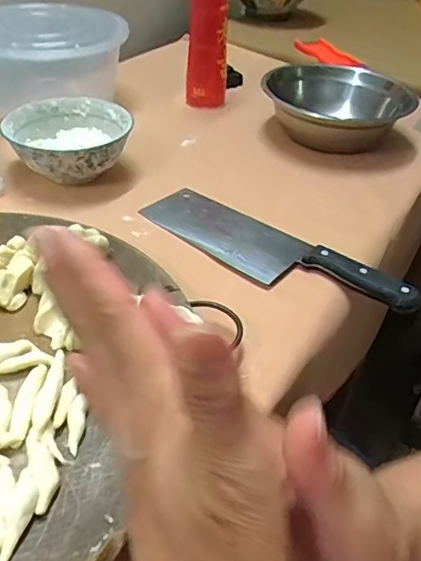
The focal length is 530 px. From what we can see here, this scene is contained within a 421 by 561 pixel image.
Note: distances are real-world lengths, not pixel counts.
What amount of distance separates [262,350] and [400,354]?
0.709m

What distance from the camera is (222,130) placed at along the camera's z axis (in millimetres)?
755

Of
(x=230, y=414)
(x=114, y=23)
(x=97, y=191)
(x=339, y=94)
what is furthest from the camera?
(x=339, y=94)

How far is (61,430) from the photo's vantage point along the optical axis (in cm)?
31.7

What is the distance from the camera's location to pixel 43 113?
65.0 cm

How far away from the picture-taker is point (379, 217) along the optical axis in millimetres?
734

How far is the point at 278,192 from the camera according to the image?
722 millimetres

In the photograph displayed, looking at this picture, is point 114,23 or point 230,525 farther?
point 114,23

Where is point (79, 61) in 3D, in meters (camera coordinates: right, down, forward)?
(-0.186, -0.312, 0.739)

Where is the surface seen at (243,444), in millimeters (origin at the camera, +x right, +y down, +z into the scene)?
(10, 48, 156)

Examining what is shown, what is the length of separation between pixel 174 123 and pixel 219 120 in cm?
6.9

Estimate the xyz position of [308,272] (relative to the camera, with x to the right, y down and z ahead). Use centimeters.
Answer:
(9.5, -0.8, 51.3)

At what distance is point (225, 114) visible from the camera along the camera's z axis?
2.632 feet

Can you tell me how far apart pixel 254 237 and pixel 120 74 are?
1.442 feet

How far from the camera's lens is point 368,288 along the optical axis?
1.598 ft

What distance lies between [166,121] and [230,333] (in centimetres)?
46.1

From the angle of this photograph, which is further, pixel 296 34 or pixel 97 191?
pixel 296 34

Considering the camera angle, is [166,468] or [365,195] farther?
[365,195]

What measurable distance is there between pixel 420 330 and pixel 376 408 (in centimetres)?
21.9

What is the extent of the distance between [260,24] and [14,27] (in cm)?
53.4

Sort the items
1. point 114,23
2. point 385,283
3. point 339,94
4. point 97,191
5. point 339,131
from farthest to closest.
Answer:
1. point 339,94
2. point 114,23
3. point 339,131
4. point 97,191
5. point 385,283

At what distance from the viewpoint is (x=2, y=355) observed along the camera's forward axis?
344 millimetres

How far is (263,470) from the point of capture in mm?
158
